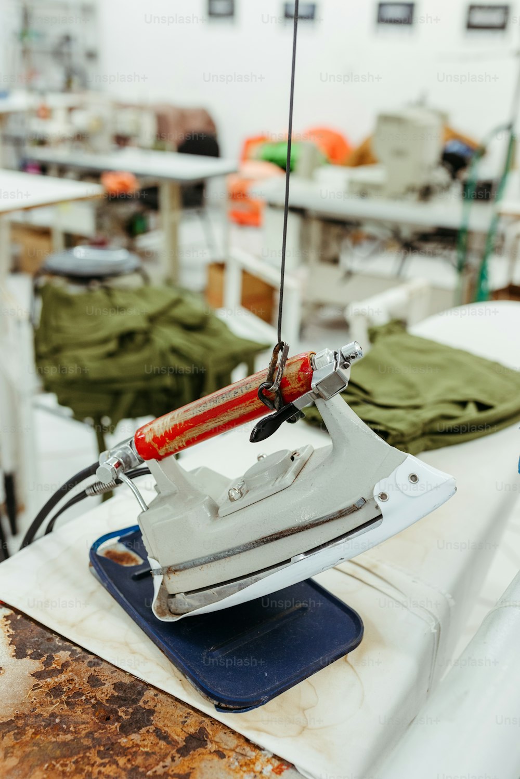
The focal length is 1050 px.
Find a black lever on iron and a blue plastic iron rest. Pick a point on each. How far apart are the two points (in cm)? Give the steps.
Black lever on iron: at (274, 422), depth ≈ 74.3 cm
Blue plastic iron rest: at (235, 632), depth ≈ 78.7 cm
Offset across the image ≈ 16.1 cm
Depth offset = 78.7 - 74.3 = 4.4 cm
Straight-line distance = √(offset across the image² + depth offset²) = √(16.1² + 4.4²) = 16.7 cm
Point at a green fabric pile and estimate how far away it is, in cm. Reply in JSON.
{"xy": [133, 350], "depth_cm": 141.9}
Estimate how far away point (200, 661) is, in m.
0.76
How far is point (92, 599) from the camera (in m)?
0.83
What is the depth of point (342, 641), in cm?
78.1
